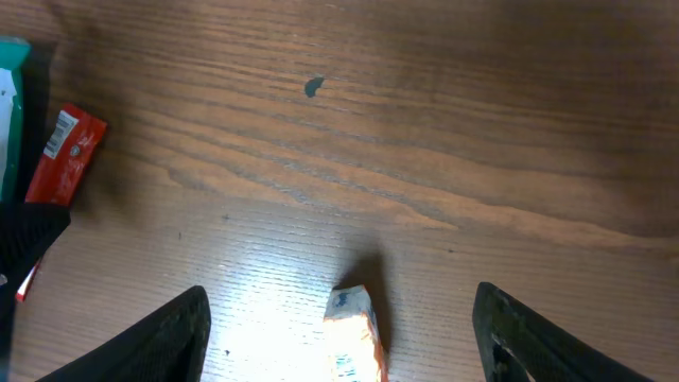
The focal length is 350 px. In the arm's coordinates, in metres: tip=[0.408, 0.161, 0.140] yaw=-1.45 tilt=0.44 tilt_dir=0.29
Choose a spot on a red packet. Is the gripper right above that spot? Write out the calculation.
Red packet: pixel (76, 137)
Going straight down, the gripper lands at: (353, 240)
Gap right in the picture: about -0.201 m
Gap up in the picture: about 0.074 m
Picture right, in the arm's axes = (cos(yaw), sin(yaw)) = (cos(-1.45), sin(-1.45)) = (0.121, -0.993)
Picture up, in the arm's axes = (-sin(yaw), cos(yaw)) = (0.993, 0.121)
Move = gap right * picture right + gap up * picture up = -0.201 * (0.121, -0.993) + 0.074 * (0.993, 0.121) = (0.049, 0.209) m
New position = tip + move = (0.408, 0.161) + (0.049, 0.209) = (0.457, 0.370) m
Length of the move = sqrt(0.049^2 + 0.209^2) = 0.215 m
Lined up (within 0.02 m)? 0.215 >= 0.02, so no
